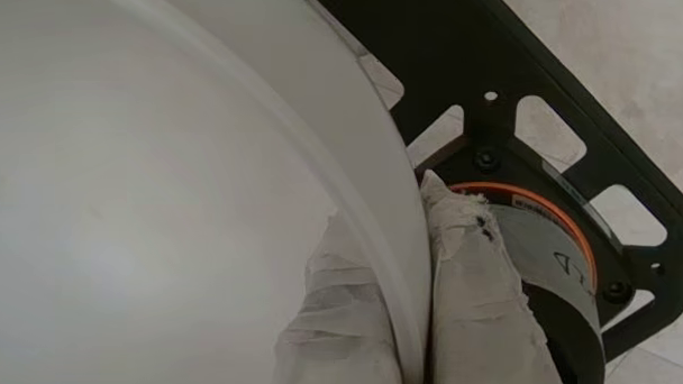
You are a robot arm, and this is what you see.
The z-distance from the camera to the spot at column 417, row 7 is 0.276 m.
The z-distance from the camera to the spot at column 674, row 27 is 1.062 m.
The z-distance from the camera to the spot at column 631, row 382 is 1.459 m.
The z-distance from the camera to the spot at column 603, row 26 is 1.097 m.
The z-distance from the camera to the spot at column 366, row 3 is 0.278 m.
